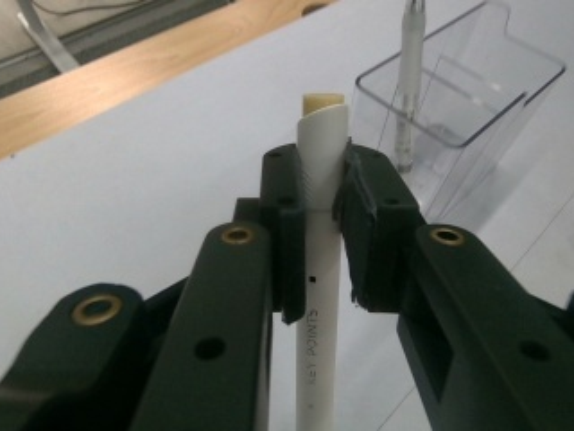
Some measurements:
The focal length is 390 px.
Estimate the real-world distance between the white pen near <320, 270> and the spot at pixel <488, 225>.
19 cm or so.
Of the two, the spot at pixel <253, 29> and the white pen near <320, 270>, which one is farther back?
The spot at pixel <253, 29> is further away.
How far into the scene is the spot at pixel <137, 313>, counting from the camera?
About 6 cm from the camera.
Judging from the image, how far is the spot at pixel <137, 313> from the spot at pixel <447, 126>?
Best guess: 22 cm.
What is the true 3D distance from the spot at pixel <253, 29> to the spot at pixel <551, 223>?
Just about 34 cm.
